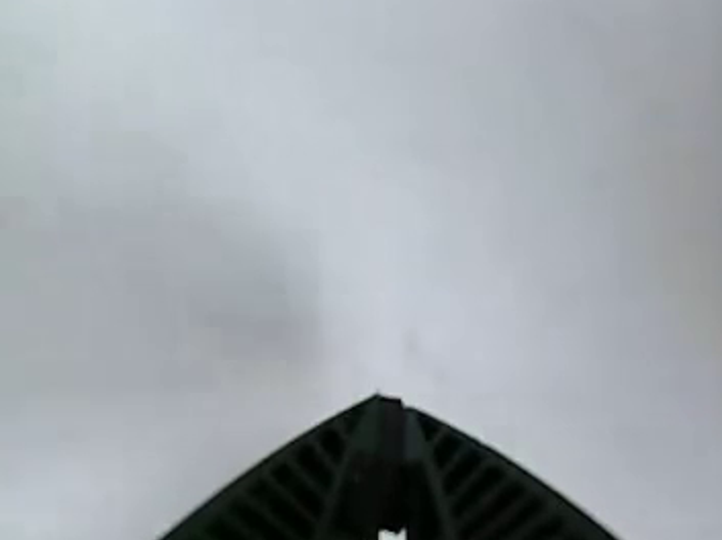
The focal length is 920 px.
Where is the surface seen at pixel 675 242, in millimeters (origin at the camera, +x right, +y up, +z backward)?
(49, 4, -141)

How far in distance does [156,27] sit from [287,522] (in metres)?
0.079

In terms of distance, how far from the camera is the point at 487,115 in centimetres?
14.1

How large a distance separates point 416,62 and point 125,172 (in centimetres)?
4.8

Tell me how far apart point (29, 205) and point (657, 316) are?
0.099 meters

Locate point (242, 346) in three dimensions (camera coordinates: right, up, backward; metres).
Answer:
(-0.019, -0.012, -0.148)

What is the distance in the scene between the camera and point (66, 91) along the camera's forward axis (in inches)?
5.74

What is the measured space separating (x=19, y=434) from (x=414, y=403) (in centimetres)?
6.3

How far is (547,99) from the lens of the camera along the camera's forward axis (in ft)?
0.459

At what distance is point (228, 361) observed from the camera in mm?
149

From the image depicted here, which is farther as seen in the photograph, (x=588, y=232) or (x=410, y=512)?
(x=588, y=232)

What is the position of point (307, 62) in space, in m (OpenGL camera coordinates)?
(-0.008, 0.031, -0.142)

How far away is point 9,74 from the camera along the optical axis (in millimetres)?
146

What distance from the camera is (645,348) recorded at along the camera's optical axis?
0.143m

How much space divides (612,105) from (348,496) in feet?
0.234

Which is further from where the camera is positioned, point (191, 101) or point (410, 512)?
point (191, 101)

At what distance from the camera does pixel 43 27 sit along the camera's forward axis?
14.5 centimetres

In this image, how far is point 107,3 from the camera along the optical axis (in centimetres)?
14.4

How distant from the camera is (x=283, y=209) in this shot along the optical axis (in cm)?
14.5

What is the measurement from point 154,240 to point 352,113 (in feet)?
0.120
